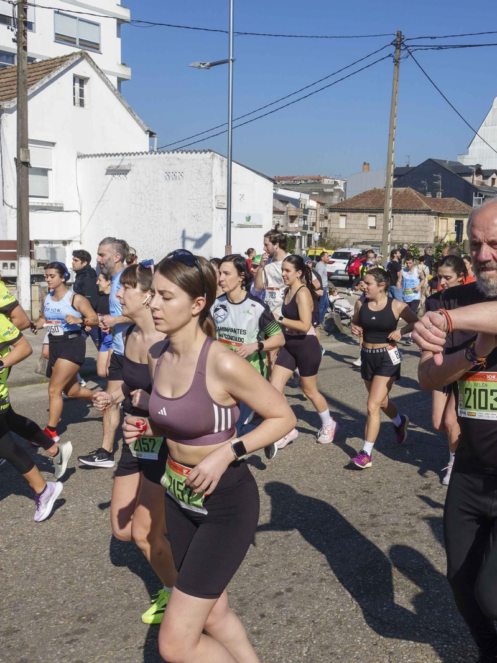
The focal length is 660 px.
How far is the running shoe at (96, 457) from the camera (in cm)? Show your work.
Opposite edges: (77, 458), (114, 458)
True size across the view ≈ 27.8 cm
Size in the image = 114 − 77 = 37 px
Distance = focal length × true size / size in the image = 660 × 27.8 / 37 = 495.9 cm
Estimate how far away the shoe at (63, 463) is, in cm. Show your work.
Opposite edges: (69, 441), (56, 480)
True size across the view ≈ 28.4 cm
Size in the image = √((69 − 56)² + (480 − 441)²) = 41 px
Distance = focal length × true size / size in the image = 660 × 28.4 / 41 = 457.2 cm
